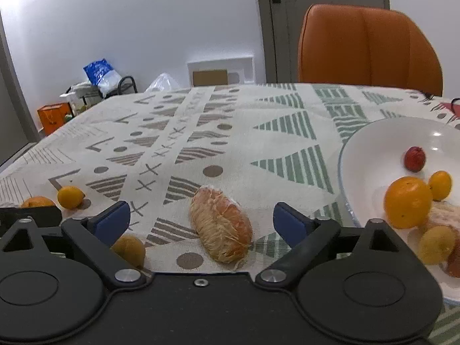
Input: What does the peeled pomelo segment at x=221, y=233 measure across?
A. 37 mm B. 53 mm
Output: A
Input: Of the orange chair at x=369, y=48 and the peeled pomelo segment at x=221, y=233, which has the smaller depth?
A. the orange chair B. the peeled pomelo segment
Output: B
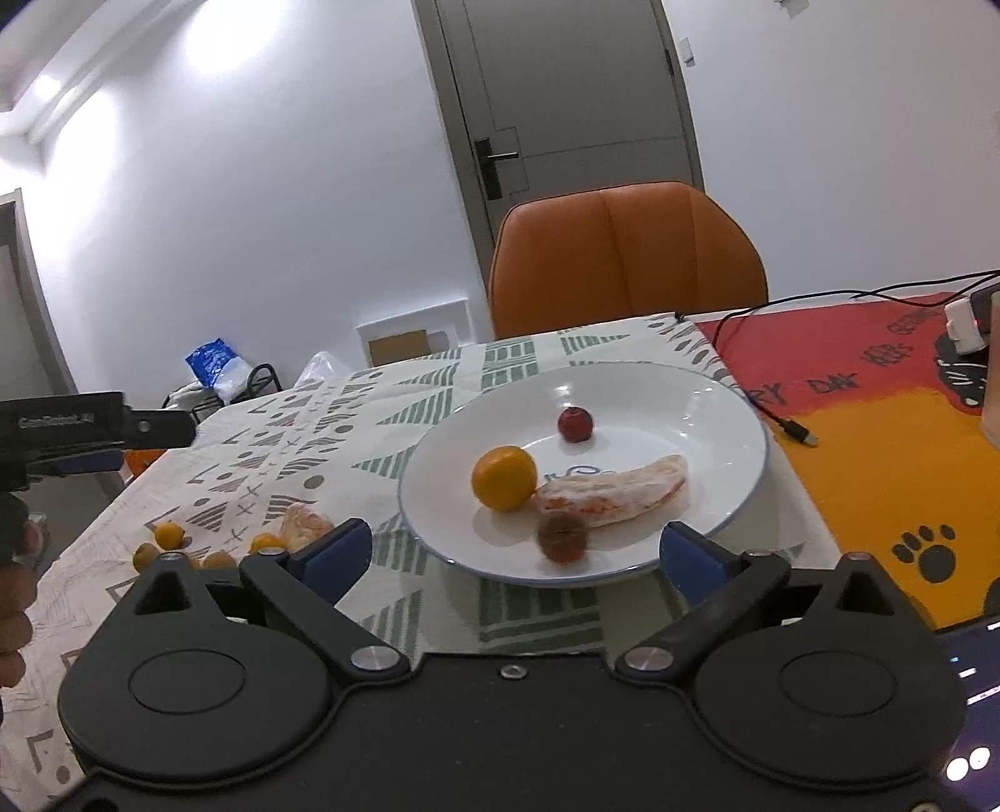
Input: What does the brown fruit at x=562, y=535 measure across?
A. 6 mm B. 57 mm C. 12 mm D. 26 mm
Output: D
Input: Of the peeled segment at x=616, y=491 and the red fruit at x=575, y=423, which has the smaller depth?
A. the red fruit B. the peeled segment
Output: B
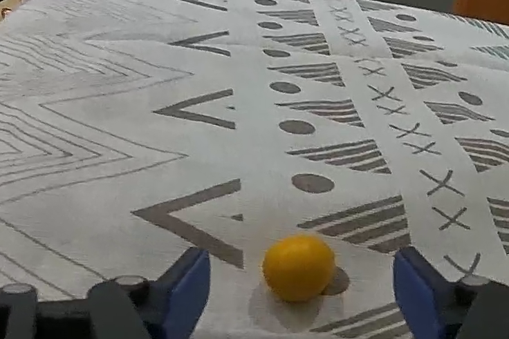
Input: What does the orange at x=299, y=268 measure across?
A. 9 mm B. 16 mm C. 27 mm
Output: C
